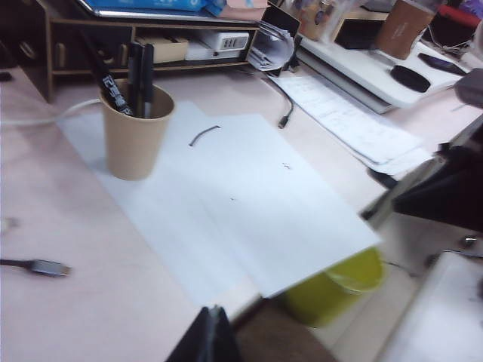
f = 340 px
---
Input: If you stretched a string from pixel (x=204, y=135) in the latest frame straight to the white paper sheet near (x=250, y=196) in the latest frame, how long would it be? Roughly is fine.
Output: roughly 128 mm
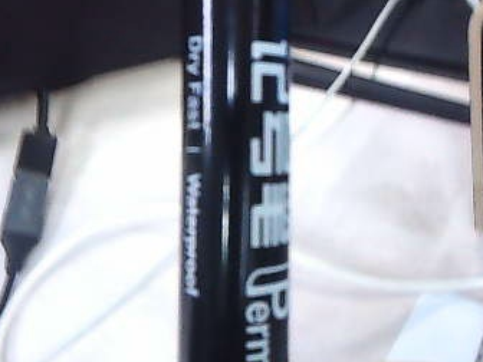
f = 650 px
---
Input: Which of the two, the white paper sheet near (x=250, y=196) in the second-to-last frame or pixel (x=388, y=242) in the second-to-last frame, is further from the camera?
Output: Pixel (x=388, y=242) in the second-to-last frame, I'd say.
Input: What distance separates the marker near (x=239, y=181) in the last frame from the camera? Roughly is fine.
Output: That's 91 mm.
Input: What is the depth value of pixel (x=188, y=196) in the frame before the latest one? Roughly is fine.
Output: 407 mm or so.
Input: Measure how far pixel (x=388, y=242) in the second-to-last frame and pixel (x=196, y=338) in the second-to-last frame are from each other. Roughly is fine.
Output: That's roughly 1656 mm.
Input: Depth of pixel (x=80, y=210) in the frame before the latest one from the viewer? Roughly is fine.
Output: 346 mm, roughly.
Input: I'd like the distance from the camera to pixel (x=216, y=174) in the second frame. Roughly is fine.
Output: It's roughly 91 mm from the lens.
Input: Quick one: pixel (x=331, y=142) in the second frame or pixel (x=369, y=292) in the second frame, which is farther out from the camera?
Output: Probably pixel (x=331, y=142) in the second frame.
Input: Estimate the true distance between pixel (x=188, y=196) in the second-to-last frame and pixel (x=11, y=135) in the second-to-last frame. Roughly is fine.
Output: Close to 209 mm.
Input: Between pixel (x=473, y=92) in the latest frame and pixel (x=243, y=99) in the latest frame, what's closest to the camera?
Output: Pixel (x=243, y=99) in the latest frame is in front.
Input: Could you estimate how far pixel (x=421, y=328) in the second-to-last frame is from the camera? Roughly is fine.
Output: The depth is 378 mm.
